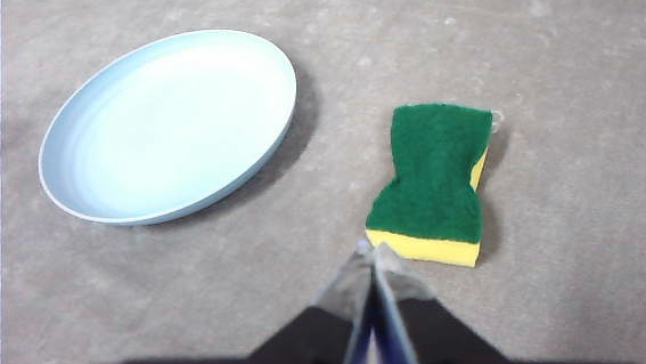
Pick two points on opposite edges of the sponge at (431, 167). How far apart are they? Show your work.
Physical size ~ 10.2 cm
Edge pixels: (420, 258), (440, 104)
Size in pixels = sqrt((440 - 420)**2 + (258 - 104)**2) = 155 px
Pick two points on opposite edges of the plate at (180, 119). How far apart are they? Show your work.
Physical size ~ 19.6 cm
Edge pixels: (43, 187), (293, 71)
Size in pixels = sqrt((293 - 43)**2 + (187 - 71)**2) = 276 px
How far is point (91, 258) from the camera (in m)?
0.353
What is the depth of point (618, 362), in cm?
26.1
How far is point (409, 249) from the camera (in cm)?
29.9
